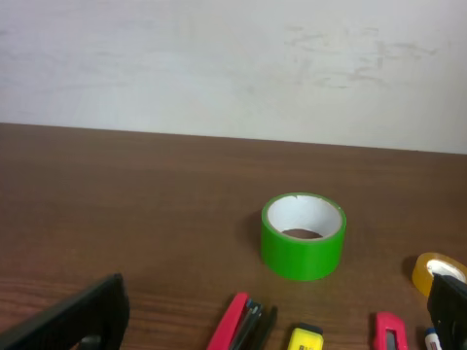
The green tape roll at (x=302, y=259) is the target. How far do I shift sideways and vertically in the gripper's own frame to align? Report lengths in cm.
The in-plane displacement from the gripper axis to the green tape roll at (x=302, y=259) amounts to 1.9 centimetres to the right and 12.9 centimetres down.
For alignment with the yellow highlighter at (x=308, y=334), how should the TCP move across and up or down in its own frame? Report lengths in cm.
Go 2.2 centimetres to the right and 15.1 centimetres down.
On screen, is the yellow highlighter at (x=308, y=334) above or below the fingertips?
The yellow highlighter at (x=308, y=334) appears below the fingertips in the picture.
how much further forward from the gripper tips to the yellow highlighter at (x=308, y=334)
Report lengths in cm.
Roughly 10.4 centimetres ahead of the tips.
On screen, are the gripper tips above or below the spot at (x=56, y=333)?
The gripper tips appear above the spot at (x=56, y=333) in the photo.
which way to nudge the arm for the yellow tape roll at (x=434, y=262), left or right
That's right.
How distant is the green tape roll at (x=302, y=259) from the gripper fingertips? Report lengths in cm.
About 21.5 centimetres straight-line.
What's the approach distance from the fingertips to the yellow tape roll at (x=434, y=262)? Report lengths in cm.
About 18.7 centimetres, forward only.
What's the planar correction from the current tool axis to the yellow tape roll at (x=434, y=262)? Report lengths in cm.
The sideways and vertical offset from the gripper's axis to the yellow tape roll at (x=434, y=262) is 15.7 centimetres to the right and 14.8 centimetres down.
